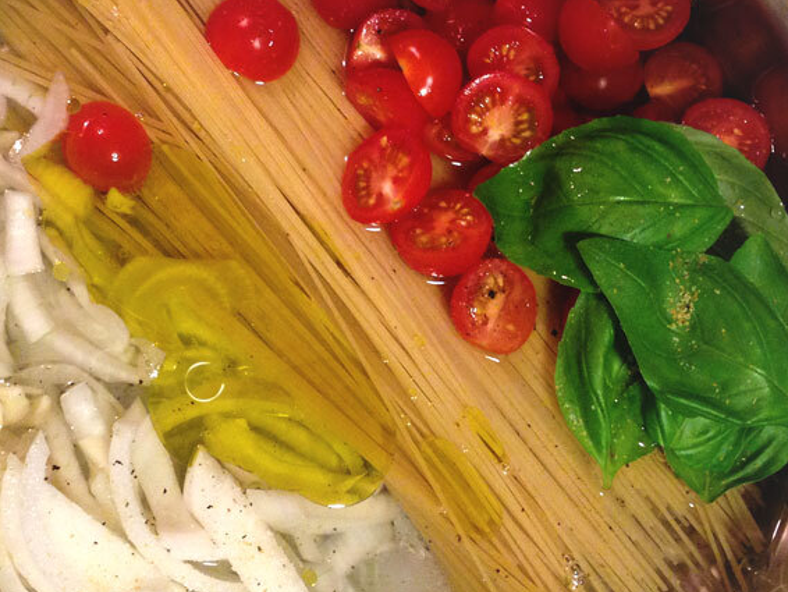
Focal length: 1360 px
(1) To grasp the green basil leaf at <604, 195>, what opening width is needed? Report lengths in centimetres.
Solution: 3.8 centimetres
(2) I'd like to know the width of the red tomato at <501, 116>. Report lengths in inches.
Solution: 1.0 inches
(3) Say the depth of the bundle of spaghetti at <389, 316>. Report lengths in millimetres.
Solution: 340 millimetres
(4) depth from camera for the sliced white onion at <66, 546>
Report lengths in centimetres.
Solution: 33.4 centimetres
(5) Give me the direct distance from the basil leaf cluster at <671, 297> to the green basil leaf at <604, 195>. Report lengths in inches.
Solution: 1.1 inches
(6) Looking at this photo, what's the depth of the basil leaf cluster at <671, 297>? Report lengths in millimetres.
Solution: 304 millimetres
